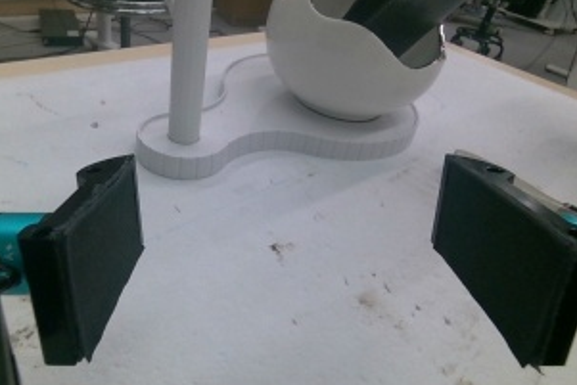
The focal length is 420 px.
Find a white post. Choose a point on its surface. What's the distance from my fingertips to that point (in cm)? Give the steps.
Where the fingertips would meet: pixel (286, 203), depth ≈ 11.4 cm
White post: pixel (184, 81), depth ≈ 23.8 cm
Ahead = object depth - fingertip depth = 23.8 - 11.4 = 12.4 cm
Right of the fingertips ≈ -4.8 cm
Down from the fingertips ≈ -6.2 cm
Straight-line distance = √(ahead² + right² + down²) = √(12.4² + (-4.8)² + (-6.2)²) = 14.7 cm
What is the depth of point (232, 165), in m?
0.271
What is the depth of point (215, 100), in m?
0.310
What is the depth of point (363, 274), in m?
0.211
